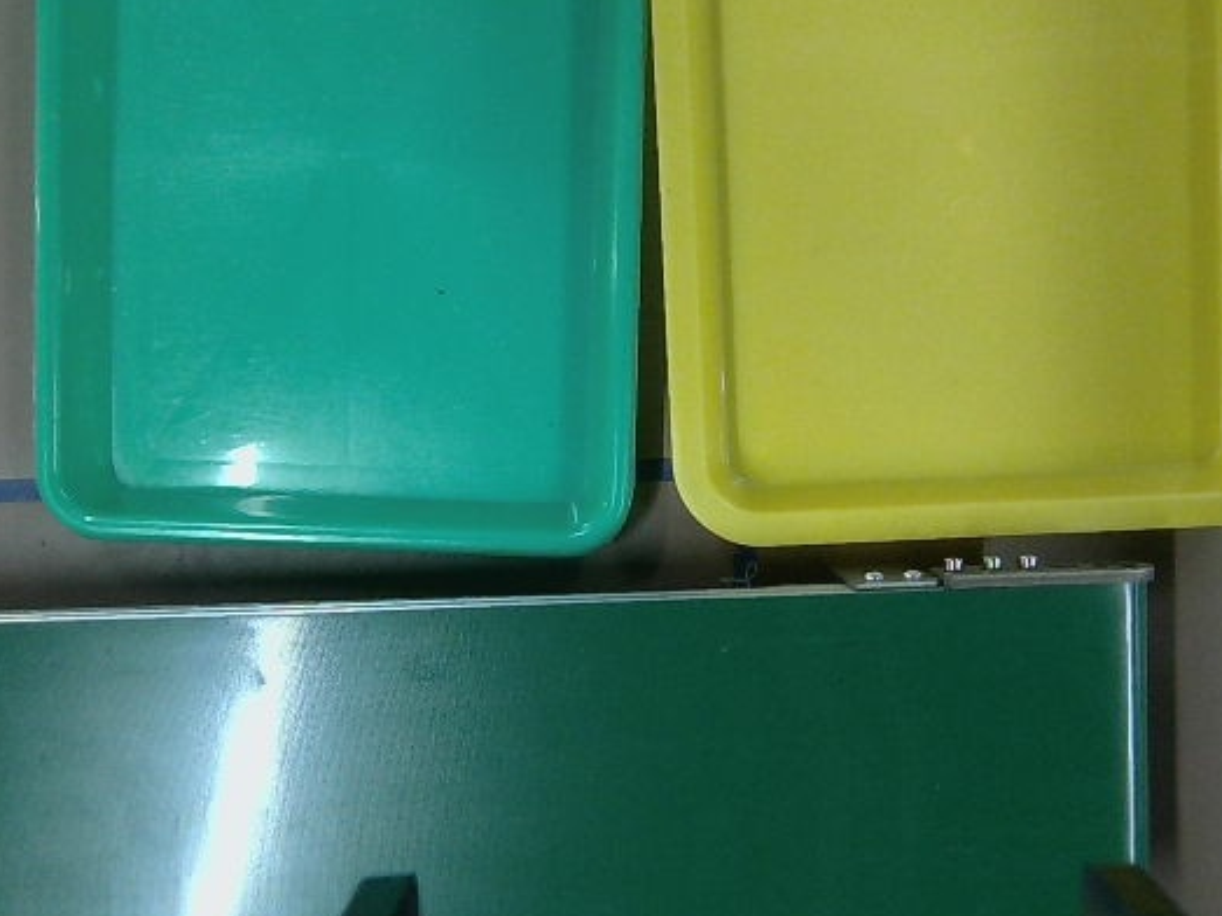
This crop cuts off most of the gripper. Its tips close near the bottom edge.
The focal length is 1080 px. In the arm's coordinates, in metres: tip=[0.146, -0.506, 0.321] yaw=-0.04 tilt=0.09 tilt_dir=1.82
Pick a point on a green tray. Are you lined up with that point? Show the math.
Green tray: at (339, 169)
Going straight down, the gripper lands at: (715, 648)
Error right in the picture ≈ -0.158 m
Error up in the picture ≈ 0.202 m
Picture right, in the arm's axes = (cos(yaw), sin(yaw)) = (cos(-0.04), sin(-0.04)) = (0.999, -0.040)
Picture up, in the arm's axes = (-sin(yaw), cos(yaw)) = (0.040, 0.999)
Move = error right * picture right + error up * picture up = -0.158 * (0.999, -0.040) + 0.202 * (0.040, 0.999) = (-0.150, 0.208) m
Goal = tip + move = (0.146, -0.506) + (-0.150, 0.208) = (-0.004, -0.298) m
Distance to move = sqrt((-0.150)^2 + 0.208^2) = 0.256 m
Lined up (within 0.02 m)? 0.256 >= 0.02, so no
